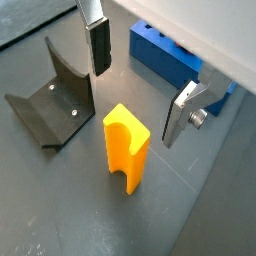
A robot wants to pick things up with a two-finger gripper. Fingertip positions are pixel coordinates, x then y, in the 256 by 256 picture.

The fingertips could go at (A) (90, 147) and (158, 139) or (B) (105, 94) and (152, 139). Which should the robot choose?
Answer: A

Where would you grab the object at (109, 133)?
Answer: [[102, 121], [155, 172]]

